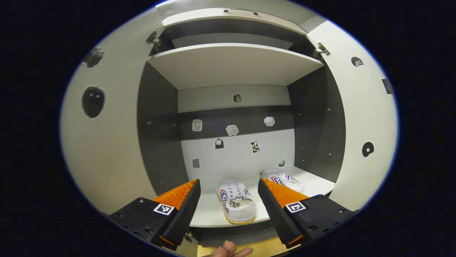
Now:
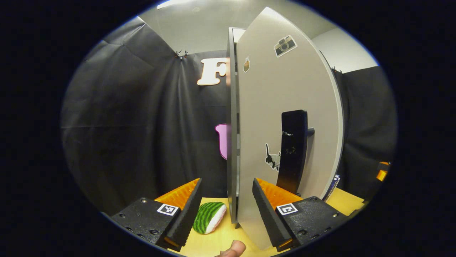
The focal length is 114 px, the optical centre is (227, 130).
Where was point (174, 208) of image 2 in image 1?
on the gripper
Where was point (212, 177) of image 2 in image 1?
hidden
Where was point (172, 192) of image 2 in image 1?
on the gripper
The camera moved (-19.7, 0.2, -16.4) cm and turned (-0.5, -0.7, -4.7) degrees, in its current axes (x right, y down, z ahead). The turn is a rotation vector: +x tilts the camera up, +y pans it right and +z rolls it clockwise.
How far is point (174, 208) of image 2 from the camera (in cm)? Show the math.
Same point in image 1: it moves with the camera, so can't triangulate
Depth by eye ≈ 6.1 cm
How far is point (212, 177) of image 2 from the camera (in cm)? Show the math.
Same point in image 1: hidden, so can't triangulate
Depth by eye ≈ 79.6 cm
